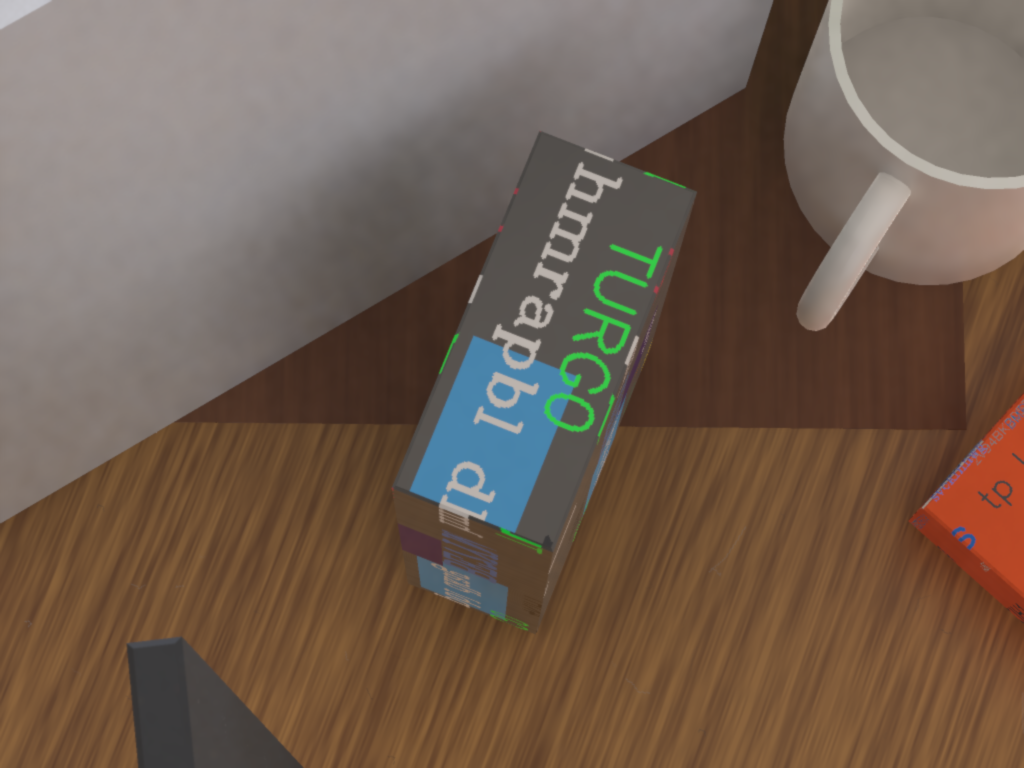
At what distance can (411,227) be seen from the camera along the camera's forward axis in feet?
2.477

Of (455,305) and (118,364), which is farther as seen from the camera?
(455,305)

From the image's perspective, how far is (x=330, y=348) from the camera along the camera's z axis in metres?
0.810

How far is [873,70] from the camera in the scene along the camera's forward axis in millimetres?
825

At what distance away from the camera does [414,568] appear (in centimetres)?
75.7

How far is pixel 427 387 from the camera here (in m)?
0.809

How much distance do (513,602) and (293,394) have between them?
0.346ft

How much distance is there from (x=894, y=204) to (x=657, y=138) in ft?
0.376

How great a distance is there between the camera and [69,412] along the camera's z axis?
0.730m

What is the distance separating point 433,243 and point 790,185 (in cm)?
11.1

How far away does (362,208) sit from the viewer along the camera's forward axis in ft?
2.326

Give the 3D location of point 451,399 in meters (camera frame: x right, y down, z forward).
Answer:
(-0.014, 0.004, 0.635)

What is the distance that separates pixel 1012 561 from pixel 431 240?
184 millimetres

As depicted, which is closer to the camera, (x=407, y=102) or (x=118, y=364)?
(x=407, y=102)

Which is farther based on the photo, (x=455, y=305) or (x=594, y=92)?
(x=455, y=305)

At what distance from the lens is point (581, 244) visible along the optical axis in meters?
0.642

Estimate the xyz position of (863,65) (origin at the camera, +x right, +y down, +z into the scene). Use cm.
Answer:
(10.3, -9.4, 82.5)

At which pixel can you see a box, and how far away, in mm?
(537,380), 636 mm
